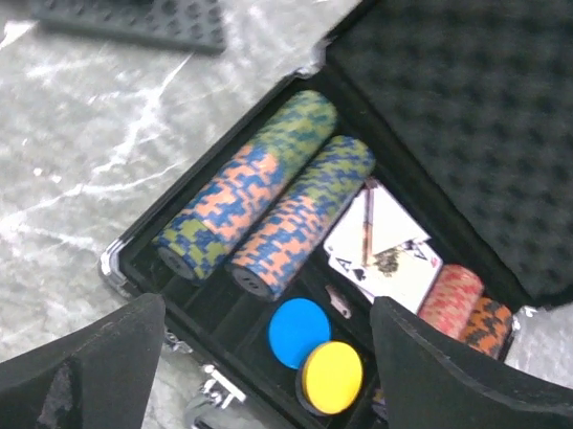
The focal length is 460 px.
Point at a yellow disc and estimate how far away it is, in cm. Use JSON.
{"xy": [331, 370], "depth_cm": 31.9}
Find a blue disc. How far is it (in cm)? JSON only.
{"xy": [301, 324], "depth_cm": 32.5}
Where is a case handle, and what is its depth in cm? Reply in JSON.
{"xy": [220, 392], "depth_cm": 26.9}
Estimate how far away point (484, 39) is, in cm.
30.1
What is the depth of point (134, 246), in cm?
26.2
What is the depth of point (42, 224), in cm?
26.8
